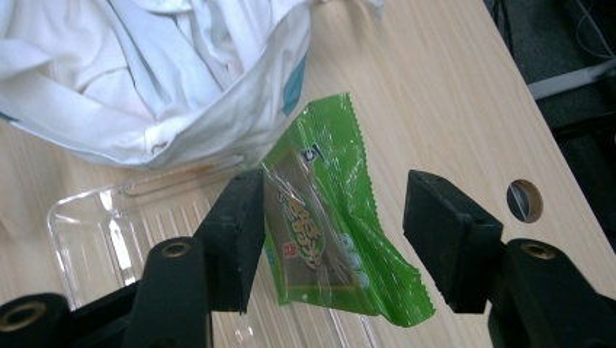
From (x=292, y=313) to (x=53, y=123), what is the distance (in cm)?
23.6

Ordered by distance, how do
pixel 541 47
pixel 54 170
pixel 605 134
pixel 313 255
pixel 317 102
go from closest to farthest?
1. pixel 317 102
2. pixel 313 255
3. pixel 54 170
4. pixel 605 134
5. pixel 541 47

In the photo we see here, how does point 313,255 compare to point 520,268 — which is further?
point 313,255

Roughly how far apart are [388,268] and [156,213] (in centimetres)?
20.1

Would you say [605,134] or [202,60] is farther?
[605,134]

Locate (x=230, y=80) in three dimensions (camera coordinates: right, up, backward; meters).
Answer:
(-0.069, 0.083, -0.282)

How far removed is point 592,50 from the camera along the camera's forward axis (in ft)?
4.317

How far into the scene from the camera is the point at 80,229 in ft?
0.807

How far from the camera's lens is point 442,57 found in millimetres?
366

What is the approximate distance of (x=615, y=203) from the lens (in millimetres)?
1105

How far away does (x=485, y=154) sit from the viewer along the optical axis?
1.147ft

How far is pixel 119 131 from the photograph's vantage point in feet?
0.712

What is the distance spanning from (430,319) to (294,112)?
0.773 feet

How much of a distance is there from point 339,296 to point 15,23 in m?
0.318

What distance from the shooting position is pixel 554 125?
1.181 meters

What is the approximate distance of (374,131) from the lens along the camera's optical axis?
32.4 centimetres

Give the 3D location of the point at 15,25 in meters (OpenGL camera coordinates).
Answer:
(-0.230, 0.117, -0.248)

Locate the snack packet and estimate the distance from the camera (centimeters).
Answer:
[330, 218], 16.1 centimeters
